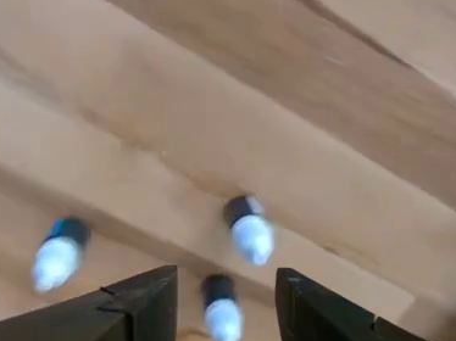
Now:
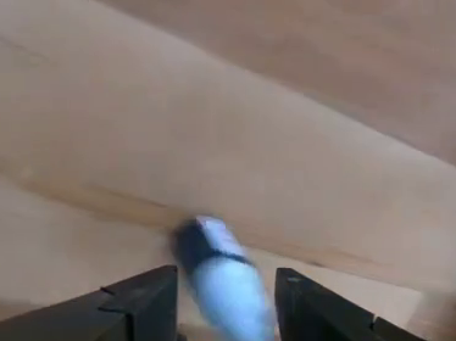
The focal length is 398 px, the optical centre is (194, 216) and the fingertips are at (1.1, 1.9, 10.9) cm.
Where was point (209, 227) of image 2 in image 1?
[254, 203]
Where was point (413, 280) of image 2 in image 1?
[411, 286]
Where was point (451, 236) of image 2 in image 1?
[441, 256]
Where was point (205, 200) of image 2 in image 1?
[255, 186]
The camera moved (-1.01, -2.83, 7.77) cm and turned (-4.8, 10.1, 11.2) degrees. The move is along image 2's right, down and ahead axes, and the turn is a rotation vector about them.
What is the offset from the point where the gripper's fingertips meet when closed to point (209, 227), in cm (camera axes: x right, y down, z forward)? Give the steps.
In image 1: (254, 203)
Lens distortion: small
Without the rotation = (254, 203) rotated by (4.8, -10.1, -11.2) degrees = (177, 165)
Parallax in y = 165 - 227 = -62 px
Pixels from centre = 165 - 216 = -51 px
Depth = (focal length · move down - pixels from centre · move ahead) / parallax = (398 · (-2.83) - (-51) · 7.77) / (-62) = (-1126.34 - (-396.27)) / (-62) = -730.07 / (-62) = 11.8 cm
Right of the camera = (x - centre x) · depth / focal length = (209 - 194) · 11.8 / 398 = 0.4 cm
Down from the camera = (y - centre y) · depth / focal length = (227 - 216) · 11.8 / 398 = 0.3 cm
From the fingertips = (right, down, depth) - fingertips = (0.4, 0.3, 11.8) - (1.1, 1.9, 10.9) = (-0.7, -1.6, 0.9) cm
Is that point where the fingertips would close? maybe
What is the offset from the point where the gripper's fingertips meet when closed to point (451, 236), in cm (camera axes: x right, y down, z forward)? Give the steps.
In image 1: (441, 256)
Lens distortion: small
Without the rotation = (441, 256) rotated by (4.8, -10.1, -11.2) degrees = (353, 183)
Parallax in x = 353 - 451 = -98 px
Pixels from centre = 353 - 194 = 159 px
Depth = (focal length · move right - pixels from centre · move ahead) / parallax = (398 · (-1.01) - 159 · 7.77) / (-98) = (-401.98 - 1235.43) / (-98) = -1637.41 / (-98) = 16.7 cm
Right of the camera = (x - centre x) · depth / focal length = (451 - 194) · 16.7 / 398 = 10.8 cm
Down from the camera = (y - centre y) · depth / focal length = (236 - 216) · 16.7 / 398 = 0.8 cm
From the fingertips = (right, down, depth) - fingertips = (10.8, 0.8, 16.7) - (1.1, 1.9, 10.9) = (9.7, -1.1, 5.8) cm
Is that point where the fingertips would close? no
